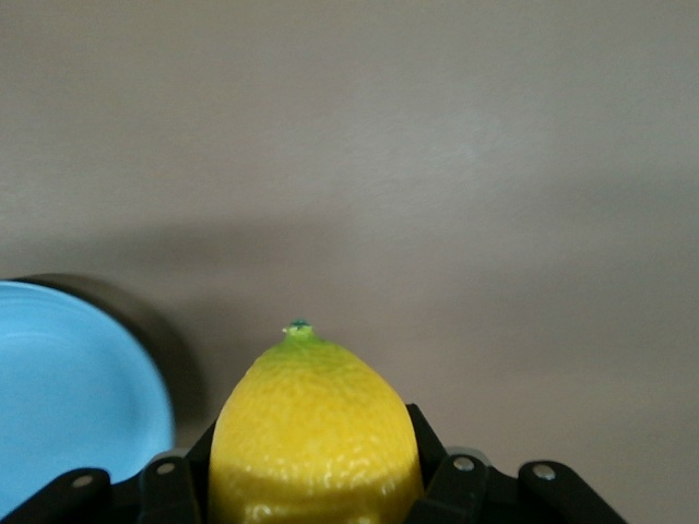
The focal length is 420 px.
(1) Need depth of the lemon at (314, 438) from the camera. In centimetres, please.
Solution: The lemon at (314, 438) sits about 9.9cm away.
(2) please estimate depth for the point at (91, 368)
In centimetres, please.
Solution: It's about 27.7cm away.
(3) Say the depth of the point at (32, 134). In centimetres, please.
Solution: 26.0cm or so.
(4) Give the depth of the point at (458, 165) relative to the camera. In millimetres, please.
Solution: The point at (458, 165) sits about 292mm away.
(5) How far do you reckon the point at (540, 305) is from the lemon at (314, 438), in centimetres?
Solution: I'd say 26.2cm.
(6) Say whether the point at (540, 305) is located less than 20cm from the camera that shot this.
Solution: no
